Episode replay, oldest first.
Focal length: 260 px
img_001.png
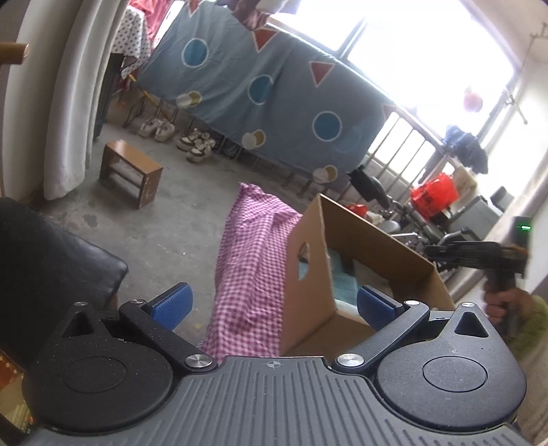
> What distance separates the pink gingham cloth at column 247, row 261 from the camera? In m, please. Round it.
0.4m
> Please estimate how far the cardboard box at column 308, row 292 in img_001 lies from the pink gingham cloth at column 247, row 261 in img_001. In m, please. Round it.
0.1m
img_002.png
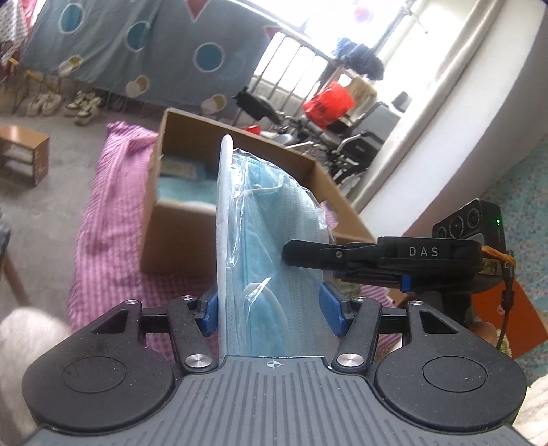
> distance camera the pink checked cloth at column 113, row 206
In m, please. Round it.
0.3m
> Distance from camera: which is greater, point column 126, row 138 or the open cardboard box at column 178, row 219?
point column 126, row 138
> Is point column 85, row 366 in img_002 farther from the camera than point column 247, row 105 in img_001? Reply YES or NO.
NO
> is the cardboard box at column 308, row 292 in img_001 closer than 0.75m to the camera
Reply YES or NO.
YES
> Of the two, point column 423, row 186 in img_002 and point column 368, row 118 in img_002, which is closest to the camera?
point column 423, row 186 in img_002
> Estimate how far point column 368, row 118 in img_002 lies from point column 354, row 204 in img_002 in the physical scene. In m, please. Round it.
0.8m
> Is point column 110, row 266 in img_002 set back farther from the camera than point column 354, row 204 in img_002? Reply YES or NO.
NO
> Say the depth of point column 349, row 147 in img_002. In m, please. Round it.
1.4m
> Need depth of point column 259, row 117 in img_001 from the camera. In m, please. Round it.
1.6m
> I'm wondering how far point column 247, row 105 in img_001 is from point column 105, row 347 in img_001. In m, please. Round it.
1.8m
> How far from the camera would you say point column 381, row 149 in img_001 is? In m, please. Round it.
1.8m
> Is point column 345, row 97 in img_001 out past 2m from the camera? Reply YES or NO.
NO
